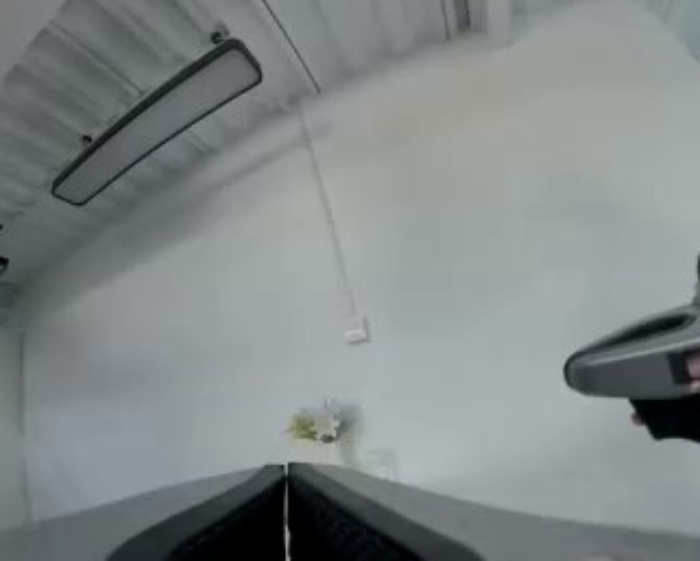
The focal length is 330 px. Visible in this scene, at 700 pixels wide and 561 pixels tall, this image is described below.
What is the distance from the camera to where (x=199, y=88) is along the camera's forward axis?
3.486ft

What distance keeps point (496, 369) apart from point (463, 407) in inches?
6.64

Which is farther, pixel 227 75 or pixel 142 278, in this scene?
pixel 142 278

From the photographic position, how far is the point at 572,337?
3.421ft

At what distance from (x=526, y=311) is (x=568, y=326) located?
152 millimetres

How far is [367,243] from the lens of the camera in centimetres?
136.4

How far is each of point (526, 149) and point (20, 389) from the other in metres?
3.932

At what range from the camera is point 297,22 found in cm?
128.4

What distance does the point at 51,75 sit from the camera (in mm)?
1013

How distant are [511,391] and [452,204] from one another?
0.729 metres

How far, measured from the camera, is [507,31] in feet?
4.442

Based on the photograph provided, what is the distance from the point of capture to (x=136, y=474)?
1387mm

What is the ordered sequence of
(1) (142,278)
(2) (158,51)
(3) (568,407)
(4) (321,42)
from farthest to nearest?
(1) (142,278) → (4) (321,42) → (2) (158,51) → (3) (568,407)

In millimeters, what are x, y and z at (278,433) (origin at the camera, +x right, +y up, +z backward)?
(-283, -629, -1245)

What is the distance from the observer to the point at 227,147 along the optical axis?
1.805m

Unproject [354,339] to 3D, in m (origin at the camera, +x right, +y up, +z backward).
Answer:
(0.019, -0.223, -1.244)

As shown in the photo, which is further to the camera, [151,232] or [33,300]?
[33,300]

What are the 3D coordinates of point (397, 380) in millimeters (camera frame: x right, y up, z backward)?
(180, -363, -1176)

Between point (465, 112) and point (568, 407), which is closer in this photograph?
point (568, 407)

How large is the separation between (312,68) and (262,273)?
1083 millimetres

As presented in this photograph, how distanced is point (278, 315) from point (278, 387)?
1.019 feet

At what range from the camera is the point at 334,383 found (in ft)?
4.070

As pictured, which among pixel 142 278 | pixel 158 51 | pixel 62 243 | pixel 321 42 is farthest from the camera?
pixel 62 243
